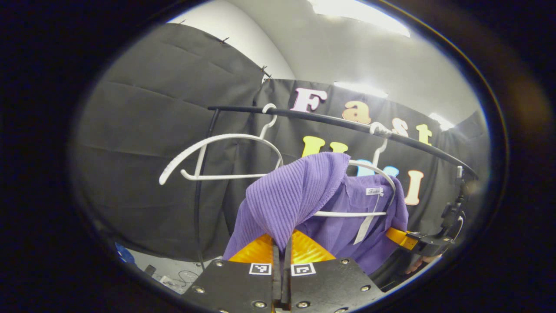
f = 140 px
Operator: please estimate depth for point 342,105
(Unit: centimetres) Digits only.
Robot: 103.7
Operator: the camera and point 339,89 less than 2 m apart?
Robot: Yep
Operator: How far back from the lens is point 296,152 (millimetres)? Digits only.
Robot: 1074
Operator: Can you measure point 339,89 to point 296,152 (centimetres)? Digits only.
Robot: 82.8
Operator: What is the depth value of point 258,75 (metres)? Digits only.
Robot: 1.220
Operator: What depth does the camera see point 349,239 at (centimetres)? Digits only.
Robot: 21.4
